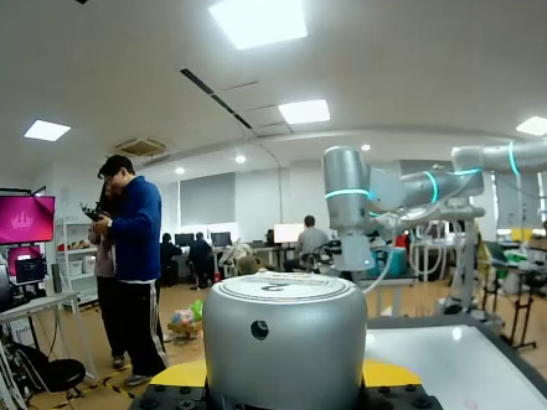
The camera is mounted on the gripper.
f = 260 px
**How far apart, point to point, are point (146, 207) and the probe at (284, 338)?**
Around 5.0 ft.

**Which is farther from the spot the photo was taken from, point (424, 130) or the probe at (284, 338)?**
Point (424, 130).

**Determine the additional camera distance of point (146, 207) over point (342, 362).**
Around 4.4 ft.

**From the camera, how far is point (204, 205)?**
Around 18.4 ft.

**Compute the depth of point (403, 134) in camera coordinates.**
Around 12.1 ft.

